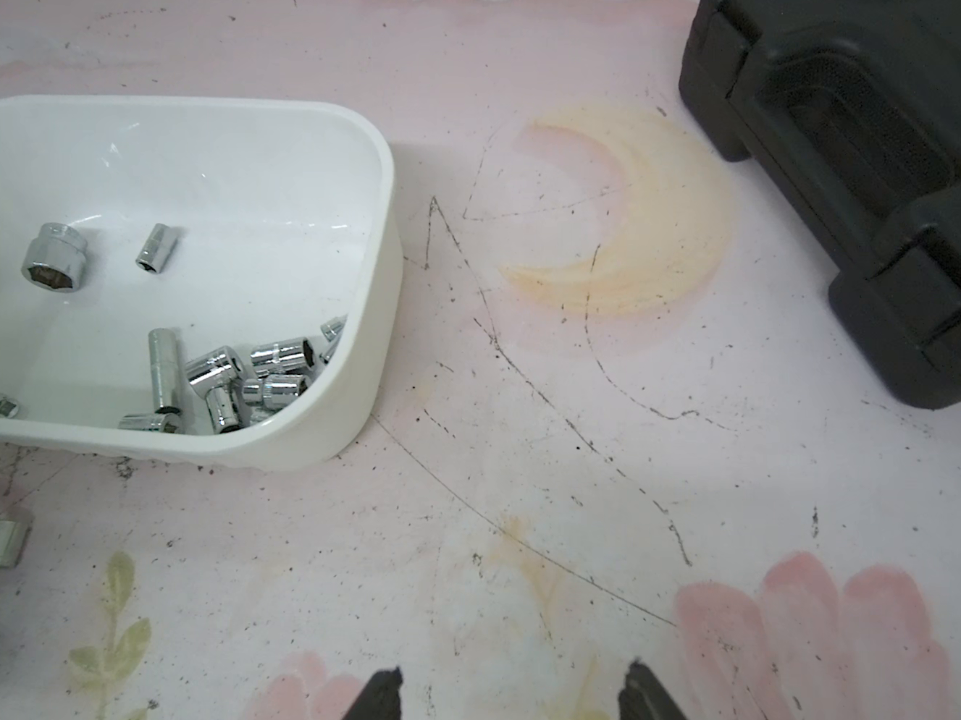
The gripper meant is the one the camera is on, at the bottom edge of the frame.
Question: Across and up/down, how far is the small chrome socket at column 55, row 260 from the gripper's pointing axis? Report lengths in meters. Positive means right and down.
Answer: (-0.248, -0.040)

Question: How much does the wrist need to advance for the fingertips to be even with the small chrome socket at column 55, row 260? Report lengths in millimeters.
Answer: 210

